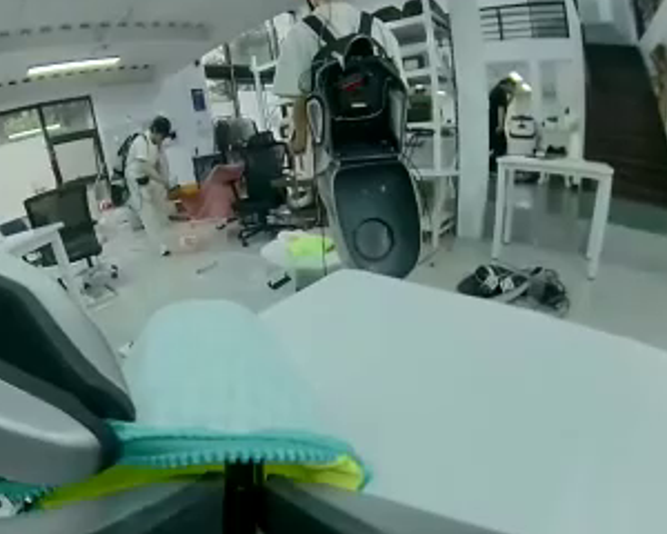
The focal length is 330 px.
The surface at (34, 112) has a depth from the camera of 3.7 m.
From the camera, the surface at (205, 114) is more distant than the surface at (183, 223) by 1.6 m.
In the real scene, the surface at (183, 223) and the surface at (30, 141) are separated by 3.2 m, point to point.
